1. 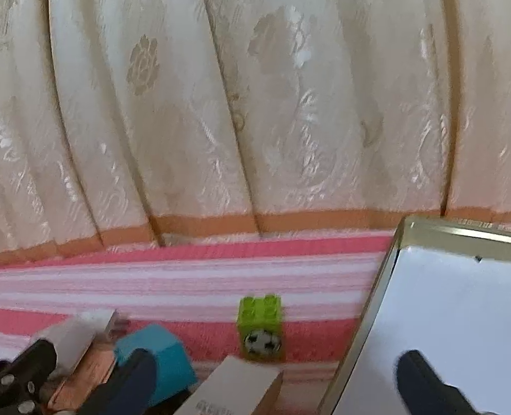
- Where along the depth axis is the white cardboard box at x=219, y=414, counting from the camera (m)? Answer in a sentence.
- The camera sees the white cardboard box at x=219, y=414 at a depth of 0.145 metres.
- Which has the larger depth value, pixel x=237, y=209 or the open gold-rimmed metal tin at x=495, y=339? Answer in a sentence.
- Comparing the open gold-rimmed metal tin at x=495, y=339 and pixel x=237, y=209, the more distant object is pixel x=237, y=209.
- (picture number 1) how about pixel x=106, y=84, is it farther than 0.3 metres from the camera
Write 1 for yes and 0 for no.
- 1
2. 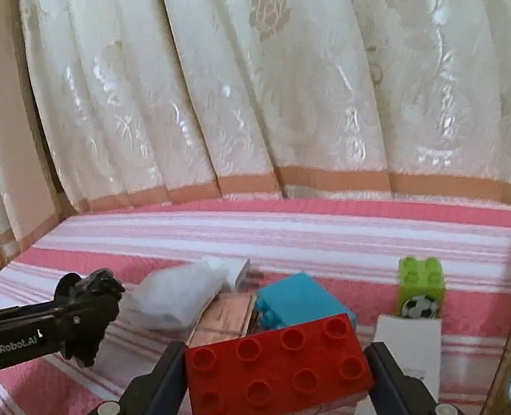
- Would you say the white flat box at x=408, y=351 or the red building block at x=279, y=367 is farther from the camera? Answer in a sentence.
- Comparing the red building block at x=279, y=367 and the white flat box at x=408, y=351, the more distant object is the white flat box.
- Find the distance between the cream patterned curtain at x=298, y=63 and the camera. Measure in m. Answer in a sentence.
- The camera's distance to the cream patterned curtain at x=298, y=63 comes out to 0.363 metres.
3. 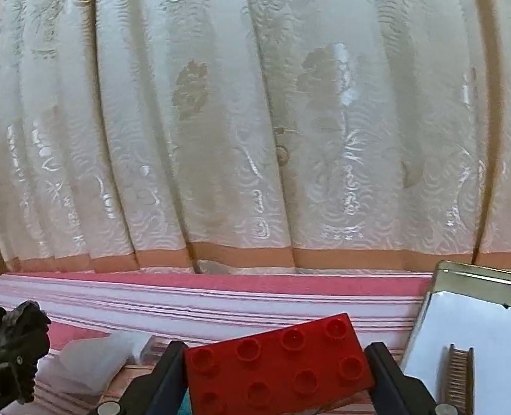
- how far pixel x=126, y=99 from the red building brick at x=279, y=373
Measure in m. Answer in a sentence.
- The direct distance between pixel x=126, y=99 and the red building brick at x=279, y=373 works out to 0.406 metres.
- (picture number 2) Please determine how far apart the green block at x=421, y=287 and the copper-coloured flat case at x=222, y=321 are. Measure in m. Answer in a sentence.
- A straight line from the green block at x=421, y=287 to the copper-coloured flat case at x=222, y=321 would be 0.136 metres long.
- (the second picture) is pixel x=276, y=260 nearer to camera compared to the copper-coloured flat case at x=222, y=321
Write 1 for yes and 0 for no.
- 0
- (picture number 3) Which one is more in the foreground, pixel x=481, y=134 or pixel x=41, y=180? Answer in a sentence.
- Of pixel x=41, y=180 and pixel x=481, y=134, the one nearer the lens is pixel x=481, y=134.
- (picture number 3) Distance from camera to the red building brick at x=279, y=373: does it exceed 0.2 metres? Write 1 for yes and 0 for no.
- 0
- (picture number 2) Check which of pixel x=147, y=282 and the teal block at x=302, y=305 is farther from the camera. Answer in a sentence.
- Of pixel x=147, y=282 and the teal block at x=302, y=305, the more distant from the viewpoint is pixel x=147, y=282.
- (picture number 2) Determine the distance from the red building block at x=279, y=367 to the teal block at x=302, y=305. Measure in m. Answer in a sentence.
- From the red building block at x=279, y=367 to the teal block at x=302, y=305 it is 0.100 metres.
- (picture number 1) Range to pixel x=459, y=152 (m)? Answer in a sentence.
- Relative to the camera, pixel x=459, y=152 sits at a depth of 0.362 metres.
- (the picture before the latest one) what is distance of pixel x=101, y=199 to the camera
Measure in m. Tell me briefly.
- Measured from the camera, pixel x=101, y=199 is 0.579 metres away.
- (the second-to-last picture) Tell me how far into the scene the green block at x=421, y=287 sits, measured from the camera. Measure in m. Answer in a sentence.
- The green block at x=421, y=287 appears at a camera distance of 0.175 metres.
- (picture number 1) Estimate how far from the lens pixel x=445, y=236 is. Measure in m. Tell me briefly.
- Pixel x=445, y=236 sits 0.313 metres from the camera.
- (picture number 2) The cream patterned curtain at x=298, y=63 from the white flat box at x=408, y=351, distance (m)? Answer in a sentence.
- The real-world distance between the cream patterned curtain at x=298, y=63 and the white flat box at x=408, y=351 is approximately 0.339 metres.
